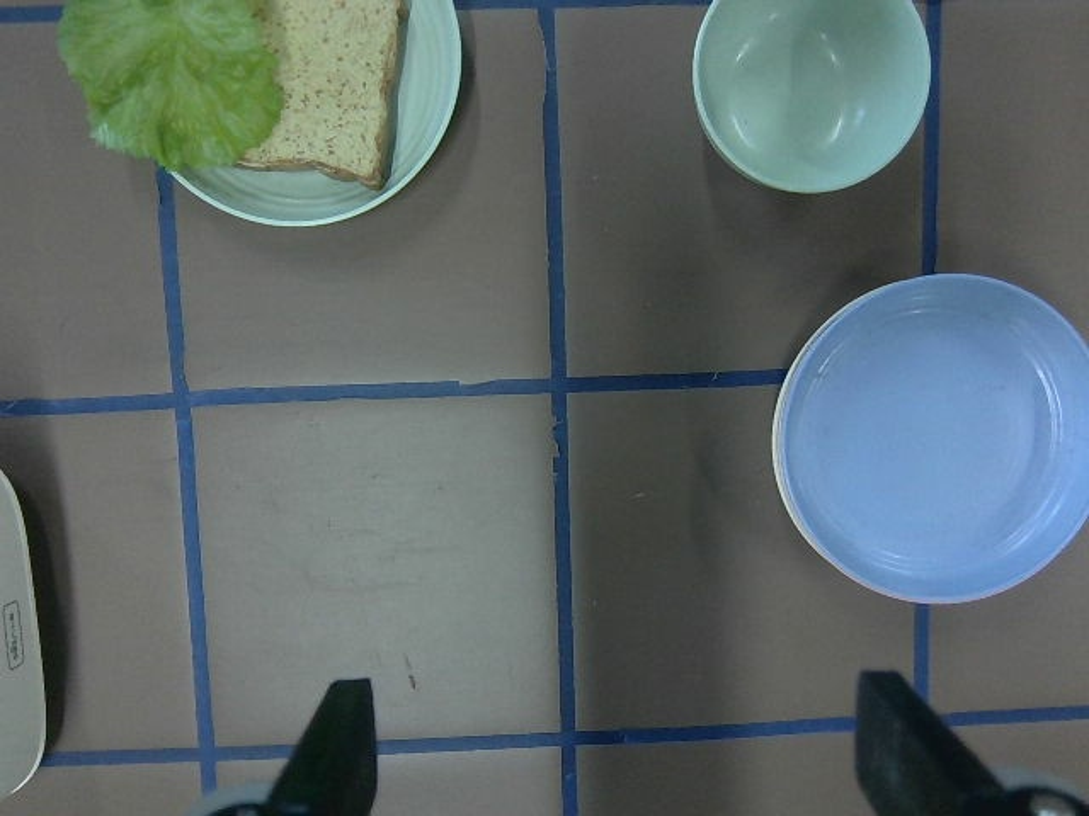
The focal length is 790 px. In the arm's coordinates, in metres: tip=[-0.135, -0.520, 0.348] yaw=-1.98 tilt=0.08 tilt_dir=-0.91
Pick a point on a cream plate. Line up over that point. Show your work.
Cream plate: at (300, 196)
Going straight down, the gripper lands at: (553, 474)
Offset right in the image ~ -0.151 m
Offset up in the image ~ 0.178 m
Image right, in the arm's axes = (cos(yaw), sin(yaw)) = (cos(-1.98), sin(-1.98)) = (-0.398, -0.917)
Image up, in the arm's axes = (-sin(yaw), cos(yaw)) = (0.917, -0.398)
Move = offset right * image right + offset up * image up = -0.151 * (-0.398, -0.917) + 0.178 * (0.917, -0.398) = (0.223, 0.068) m
New position = tip + move = (-0.135, -0.520) + (0.223, 0.068) = (0.088, -0.452) m
Length of the move = sqrt(0.223**2 + 0.068**2) = 0.233 m
Lined up to begin with (within 0.02 m)? 0.233 >= 0.02, so no
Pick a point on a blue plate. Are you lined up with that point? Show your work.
Blue plate: at (931, 432)
Going straight down, the gripper lands at: (553, 474)
Offset right in the image ~ 0.245 m
Offset up in the image ~ 0.021 m
Image right, in the arm's axes = (cos(yaw), sin(yaw)) = (cos(-1.98), sin(-1.98)) = (-0.398, -0.917)
Image up, in the arm's axes = (-sin(yaw), cos(yaw)) = (0.917, -0.398)
Move = offset right * image right + offset up * image up = 0.245 * (-0.398, -0.917) + 0.021 * (0.917, -0.398) = (-0.078, -0.233) m
New position = tip + move = (-0.135, -0.520) + (-0.078, -0.233) = (-0.213, -0.753) m
Length of the move = sqrt((-0.078)**2 + (-0.233)**2) = 0.246 m
Lined up (within 0.02 m)? 0.246 >= 0.02, so no
